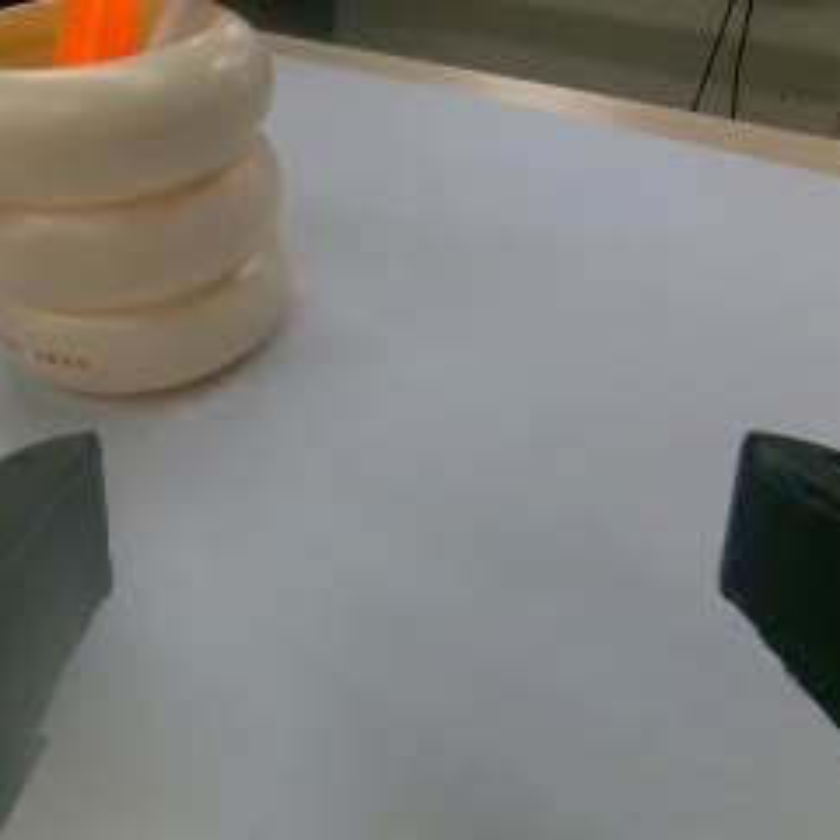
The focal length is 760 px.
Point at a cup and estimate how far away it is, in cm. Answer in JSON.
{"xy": [103, 162], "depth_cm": 18.6}
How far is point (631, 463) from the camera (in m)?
0.21
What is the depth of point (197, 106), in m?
0.19
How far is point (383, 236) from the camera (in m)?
0.31
